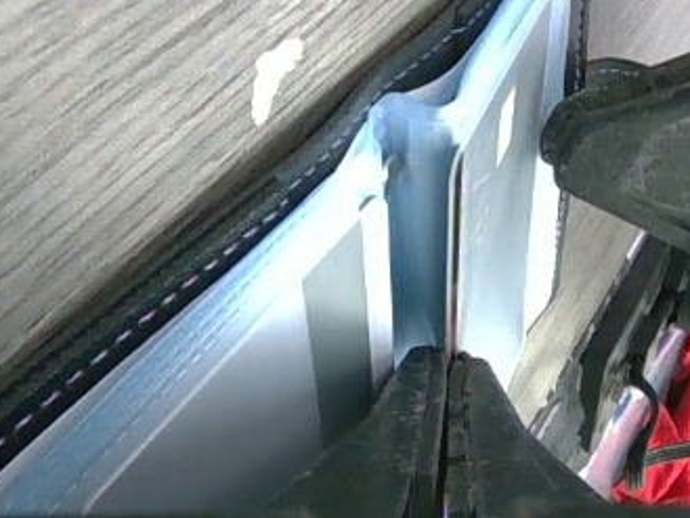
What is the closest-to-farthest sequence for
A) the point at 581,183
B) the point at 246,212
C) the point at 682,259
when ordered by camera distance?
the point at 246,212 < the point at 581,183 < the point at 682,259

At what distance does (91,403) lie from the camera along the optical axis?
0.088 meters

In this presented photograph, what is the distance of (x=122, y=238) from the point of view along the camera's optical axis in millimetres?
91

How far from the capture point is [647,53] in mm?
256

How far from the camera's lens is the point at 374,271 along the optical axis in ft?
0.407

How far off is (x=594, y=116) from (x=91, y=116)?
0.322ft

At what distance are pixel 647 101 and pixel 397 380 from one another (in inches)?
2.64

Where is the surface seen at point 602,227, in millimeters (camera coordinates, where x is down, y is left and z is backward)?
(-10, -83, -283)

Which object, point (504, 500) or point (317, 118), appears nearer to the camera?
point (504, 500)

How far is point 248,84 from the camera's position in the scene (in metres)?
0.100

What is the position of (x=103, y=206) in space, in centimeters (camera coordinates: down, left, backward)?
(-0.5, 2.2, -8.8)

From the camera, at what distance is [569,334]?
0.292 m

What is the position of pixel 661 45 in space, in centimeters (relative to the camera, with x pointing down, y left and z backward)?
(-6.5, -9.6, -26.6)

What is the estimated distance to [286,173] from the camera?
10.8 cm

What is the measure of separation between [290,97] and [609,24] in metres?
0.129

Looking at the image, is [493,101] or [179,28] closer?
[179,28]

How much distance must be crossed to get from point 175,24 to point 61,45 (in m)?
0.013

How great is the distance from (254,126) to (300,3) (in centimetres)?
1.5

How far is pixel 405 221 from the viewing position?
12.5 centimetres

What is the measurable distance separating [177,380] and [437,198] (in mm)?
45

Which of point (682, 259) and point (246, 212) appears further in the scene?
point (682, 259)

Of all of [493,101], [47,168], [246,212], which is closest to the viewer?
[47,168]

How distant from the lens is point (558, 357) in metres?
0.291
